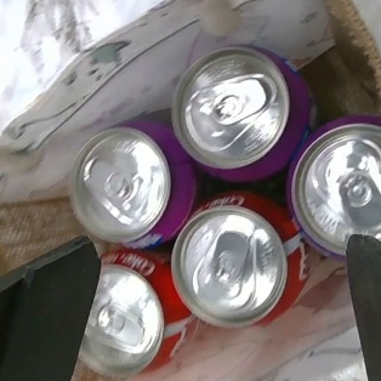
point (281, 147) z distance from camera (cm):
20.8
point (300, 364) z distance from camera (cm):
17.4
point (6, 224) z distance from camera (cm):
26.1
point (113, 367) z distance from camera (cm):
23.8
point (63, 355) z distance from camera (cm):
12.5
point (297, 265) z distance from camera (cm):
20.9
